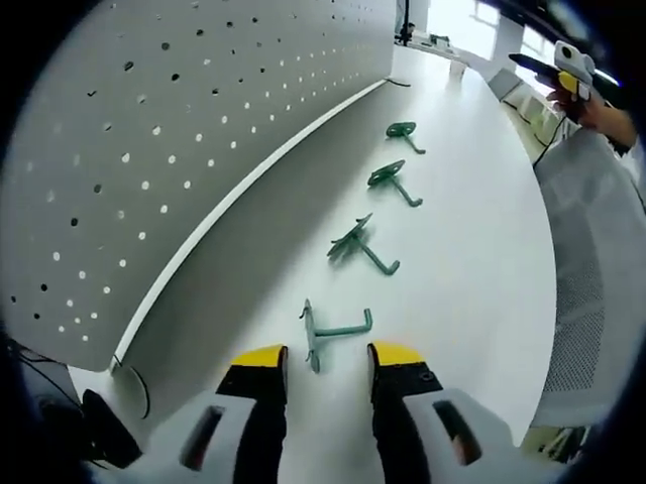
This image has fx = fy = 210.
what's the real distance the table near (474, 252) to point (313, 426)
Report lengths in metres.
Answer: 0.182 m
What distance separates point (279, 301) from the camera in metres?
Answer: 0.139 m
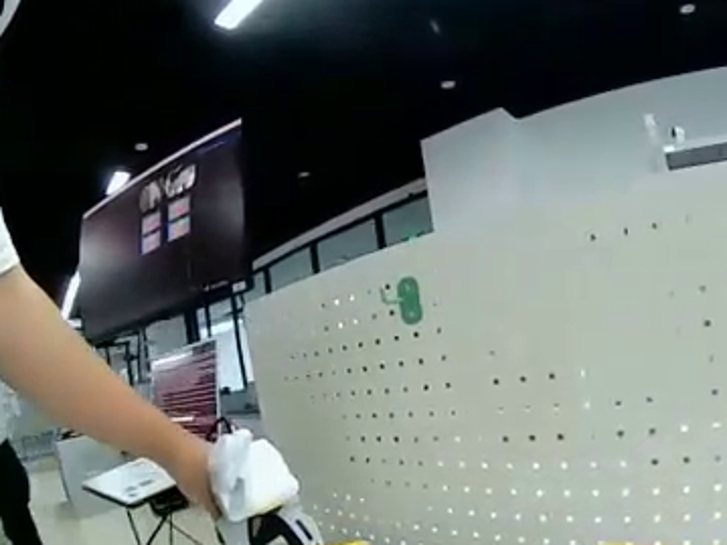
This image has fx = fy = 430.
what's the real distance point (661, 78) to the pegboard near (596, 418)
Report lengths in metres.
Answer: 3.057 m
What distance separates point (325, 254) from the camera in metres?
Answer: 4.913 m
